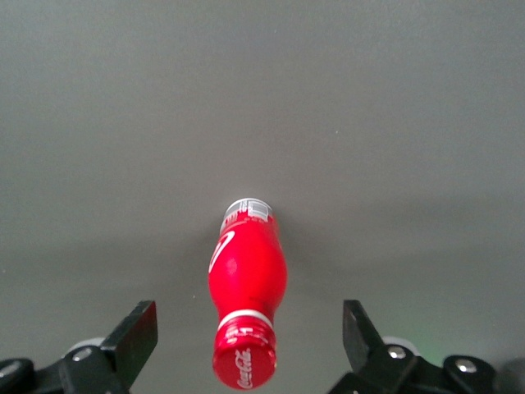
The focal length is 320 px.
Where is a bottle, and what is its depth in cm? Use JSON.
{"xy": [246, 304], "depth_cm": 15.8}
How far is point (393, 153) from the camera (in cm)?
30.0
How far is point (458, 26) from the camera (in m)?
0.28
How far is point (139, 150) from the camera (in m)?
0.28
